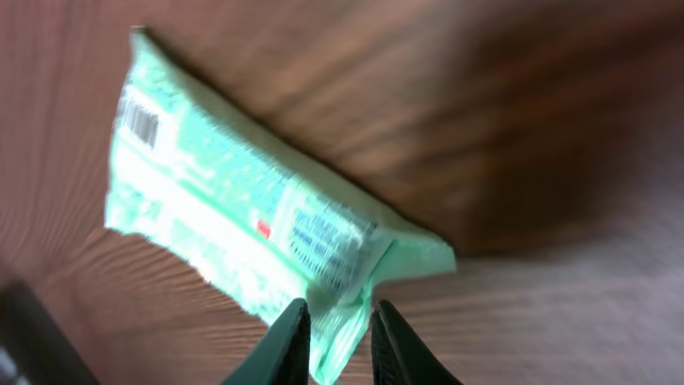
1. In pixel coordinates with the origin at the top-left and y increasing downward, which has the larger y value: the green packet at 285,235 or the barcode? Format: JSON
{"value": "the green packet"}
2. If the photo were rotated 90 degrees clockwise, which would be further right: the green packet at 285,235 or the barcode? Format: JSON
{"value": "the barcode"}
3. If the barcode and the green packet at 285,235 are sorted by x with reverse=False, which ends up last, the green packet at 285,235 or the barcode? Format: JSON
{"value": "the green packet"}
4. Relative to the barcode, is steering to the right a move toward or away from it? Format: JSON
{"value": "away from"}
